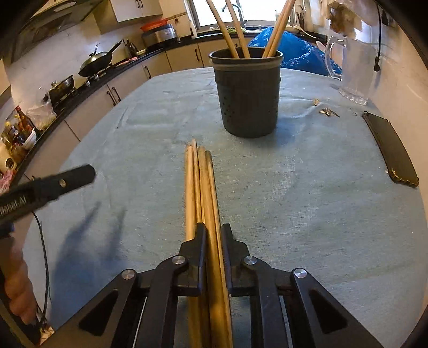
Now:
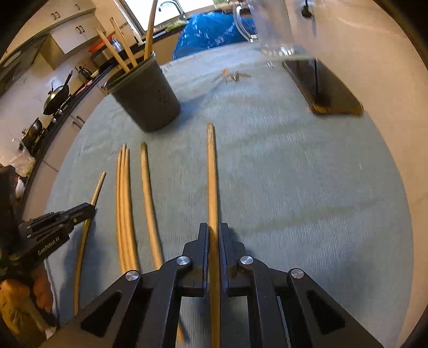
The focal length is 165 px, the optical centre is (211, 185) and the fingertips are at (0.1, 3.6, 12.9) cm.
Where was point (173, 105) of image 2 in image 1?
[274, 118]
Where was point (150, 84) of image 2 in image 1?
[268, 86]
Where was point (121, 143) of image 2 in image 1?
[190, 134]
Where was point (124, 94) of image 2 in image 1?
[232, 82]
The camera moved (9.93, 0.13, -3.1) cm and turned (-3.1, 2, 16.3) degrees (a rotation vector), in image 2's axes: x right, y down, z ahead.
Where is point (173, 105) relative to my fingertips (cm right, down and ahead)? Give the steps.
Same point in image 1: (274, 118)
Lens distortion: too large to triangulate
Depth by eye ≈ 21.1 cm
Right of the camera ≈ -5.4 cm
Down from the camera ≈ -11.3 cm
Offset = (right, down, depth) - fingertips = (-5.4, -11.3, 21.1) - (0.1, 3.6, 12.9) = (-5.5, -14.9, 8.2) cm
Between the fingers? no
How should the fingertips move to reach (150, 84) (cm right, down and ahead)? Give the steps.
Same point in image 1: (268, 86)
Lens distortion: too large to triangulate
Depth by eye ≈ 16.6 cm
Right of the camera ≈ -7.5 cm
Down from the camera ≈ -12.4 cm
Offset = (right, down, depth) - fingertips = (-7.5, -12.4, 16.6) - (0.1, 3.6, 12.9) = (-7.6, -16.0, 3.7) cm
Between the fingers? no
